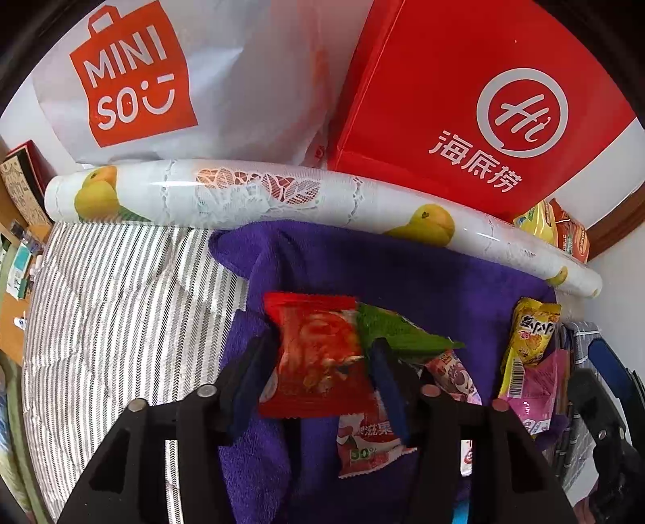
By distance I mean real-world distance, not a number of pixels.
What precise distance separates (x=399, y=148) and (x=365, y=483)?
0.823ft

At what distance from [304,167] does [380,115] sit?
6.6 cm

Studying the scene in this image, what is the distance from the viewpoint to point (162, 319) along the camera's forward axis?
0.153 meters

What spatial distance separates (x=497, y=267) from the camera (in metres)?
0.195

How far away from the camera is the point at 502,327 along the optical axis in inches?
8.24

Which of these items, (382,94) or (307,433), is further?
(307,433)

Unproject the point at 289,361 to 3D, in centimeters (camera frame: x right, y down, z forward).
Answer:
(-1.4, 4.1, 12.0)

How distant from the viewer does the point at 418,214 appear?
15.5cm

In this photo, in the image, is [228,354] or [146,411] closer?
[146,411]

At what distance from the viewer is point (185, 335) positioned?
0.154 metres

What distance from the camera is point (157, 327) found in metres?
0.150

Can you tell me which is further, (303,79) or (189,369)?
(189,369)

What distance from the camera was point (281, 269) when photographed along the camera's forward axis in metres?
0.151

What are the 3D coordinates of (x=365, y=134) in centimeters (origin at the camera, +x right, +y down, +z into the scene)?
(3.4, -10.7, 15.7)

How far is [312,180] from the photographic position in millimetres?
143

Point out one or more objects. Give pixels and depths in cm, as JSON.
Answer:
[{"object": "towel", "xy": [403, 274], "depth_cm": 19.0}]

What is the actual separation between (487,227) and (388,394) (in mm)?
168

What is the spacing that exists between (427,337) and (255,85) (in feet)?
0.552
